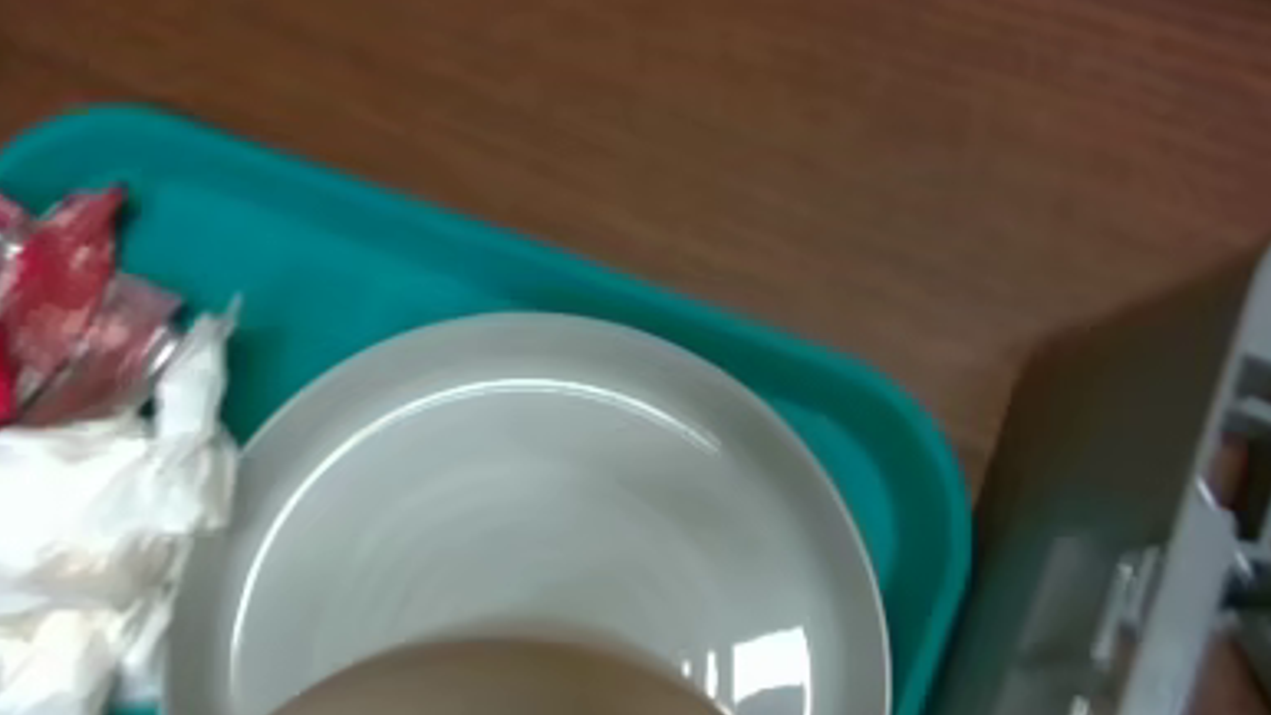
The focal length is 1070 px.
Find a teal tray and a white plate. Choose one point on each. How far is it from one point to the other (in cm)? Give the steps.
Teal tray: at (353, 265), depth ≈ 31.5 cm
White plate: at (528, 479), depth ≈ 29.9 cm
Offset across the image ≈ 8.1 cm
Depth offset = 31.5 - 29.9 = 1.6 cm
Straight-line distance = √(offset across the image² + depth offset²) = √(8.1² + 1.6²) = 8.3 cm
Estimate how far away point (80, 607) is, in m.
0.270
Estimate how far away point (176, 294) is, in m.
0.316
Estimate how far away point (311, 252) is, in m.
0.317
